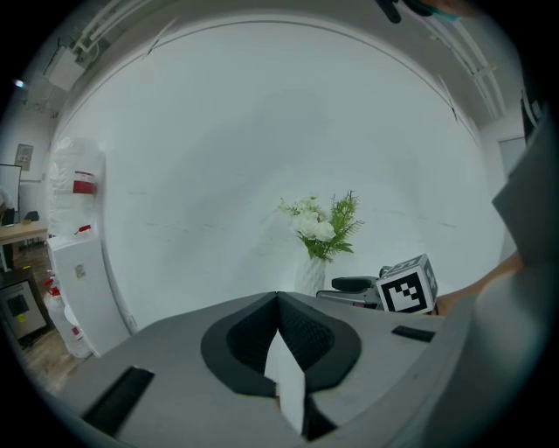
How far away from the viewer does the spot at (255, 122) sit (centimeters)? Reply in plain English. From the viewpoint of this photo, the spot at (255, 122) is 37.8 cm away.
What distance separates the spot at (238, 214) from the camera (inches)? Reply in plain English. The camera is separated from the spot at (238, 214) by 16.1 in.
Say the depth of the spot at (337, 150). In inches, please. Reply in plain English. Measured from the camera, the spot at (337, 150) is 15.8 in away.
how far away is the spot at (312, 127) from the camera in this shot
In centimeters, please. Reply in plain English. The estimated depth of the spot at (312, 127) from the camera is 38.7 cm.
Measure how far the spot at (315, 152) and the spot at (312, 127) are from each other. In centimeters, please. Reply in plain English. From the spot at (315, 152) to the spot at (312, 127) it is 9.7 cm.
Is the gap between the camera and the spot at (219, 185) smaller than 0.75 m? yes
